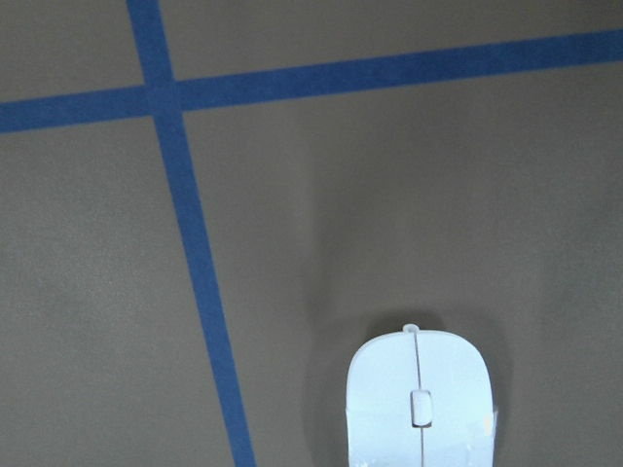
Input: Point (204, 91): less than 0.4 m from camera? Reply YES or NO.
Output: YES
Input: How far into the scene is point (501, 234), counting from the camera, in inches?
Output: 7.1 in
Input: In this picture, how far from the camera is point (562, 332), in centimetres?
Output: 19.7 cm
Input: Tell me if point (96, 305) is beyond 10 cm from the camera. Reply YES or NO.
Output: YES
